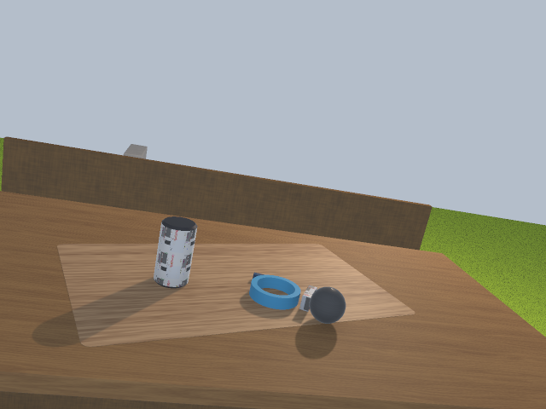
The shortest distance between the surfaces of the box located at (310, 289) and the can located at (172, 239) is 21.9 cm.
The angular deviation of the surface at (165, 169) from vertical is 0°.
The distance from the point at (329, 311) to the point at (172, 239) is 30.9 cm.
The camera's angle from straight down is 75°.
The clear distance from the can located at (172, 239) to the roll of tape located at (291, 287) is 12.0 cm.
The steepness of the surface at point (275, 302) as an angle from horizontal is 90°.
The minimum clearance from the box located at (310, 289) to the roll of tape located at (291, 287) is 0.8 cm.
